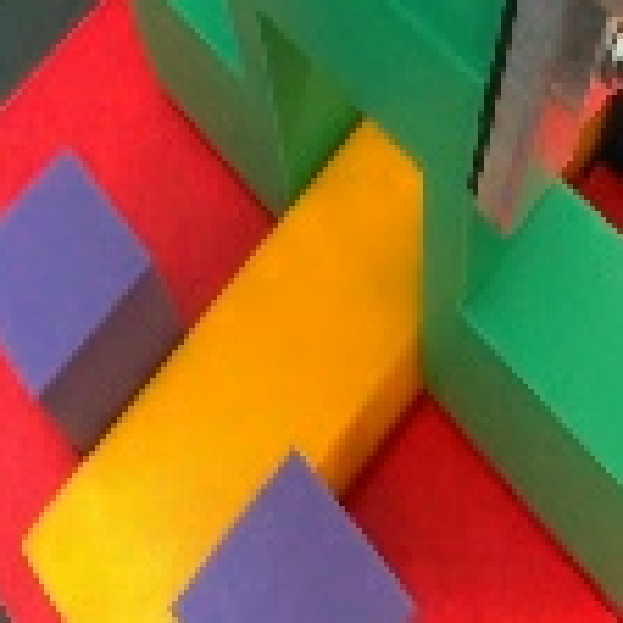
Operator: Point column 542, row 408: less than 29 cm from camera?
(A) Yes
(B) No
Robot: A
Operator: What's the camera's distance to point column 258, row 620?
(A) 7.4 cm
(B) 14.9 cm
(C) 30.2 cm
Robot: B
Operator: closer one? point column 330, row 559 / point column 525, row 136
(A) point column 330, row 559
(B) point column 525, row 136
Robot: B
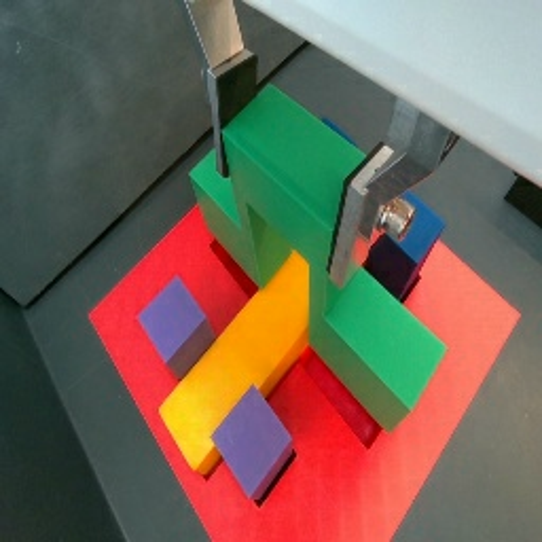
Operator: Point column 244, row 318: less than 9.2 cm from camera?
(A) Yes
(B) No
Robot: B
Operator: What's the camera's distance to point column 96, row 174?
(A) 50.8 cm
(B) 33.6 cm
Robot: B
Operator: closer one? point column 521, row 341 / point column 297, row 138
(A) point column 521, row 341
(B) point column 297, row 138
Robot: B
